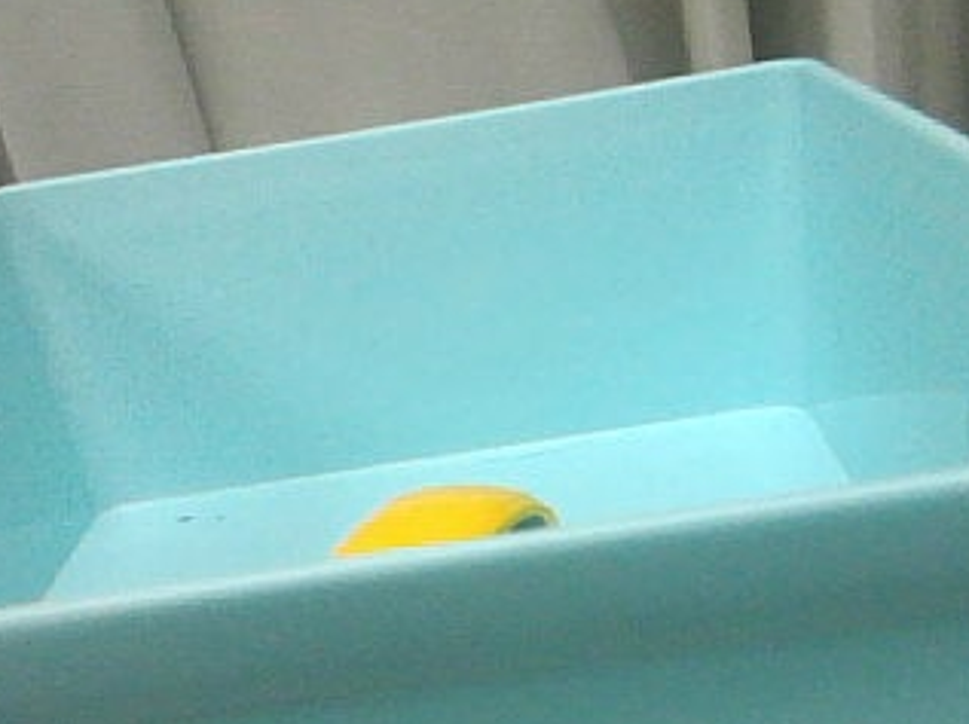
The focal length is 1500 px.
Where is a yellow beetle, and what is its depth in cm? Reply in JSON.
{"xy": [475, 511], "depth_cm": 30.8}
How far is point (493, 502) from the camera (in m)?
0.31
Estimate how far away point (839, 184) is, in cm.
36.9
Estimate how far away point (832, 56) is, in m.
0.66
